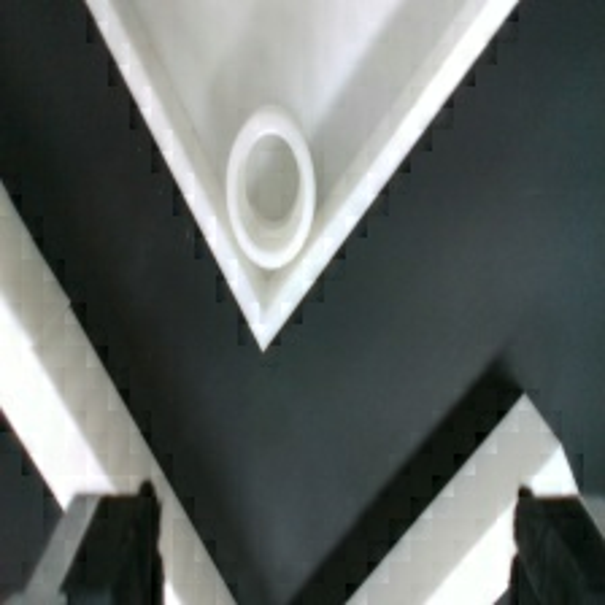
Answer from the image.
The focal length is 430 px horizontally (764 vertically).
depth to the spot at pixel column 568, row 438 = 0.21 meters.
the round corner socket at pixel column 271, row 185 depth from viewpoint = 0.17 meters.
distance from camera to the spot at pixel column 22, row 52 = 0.17 meters.
